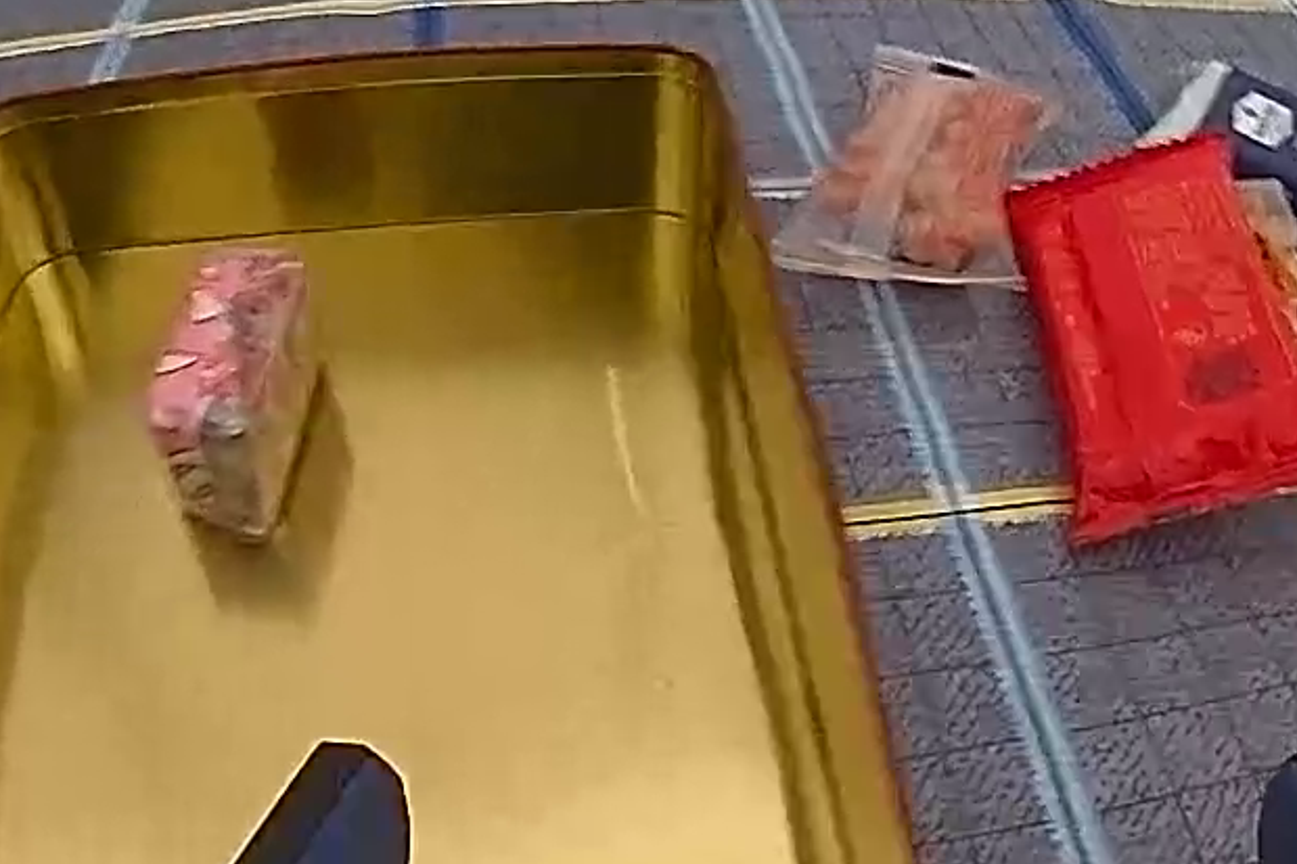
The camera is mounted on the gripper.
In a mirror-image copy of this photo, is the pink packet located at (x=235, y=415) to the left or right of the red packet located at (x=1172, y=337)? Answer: right
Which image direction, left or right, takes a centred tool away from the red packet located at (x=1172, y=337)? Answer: left
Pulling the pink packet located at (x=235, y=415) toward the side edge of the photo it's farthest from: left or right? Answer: right
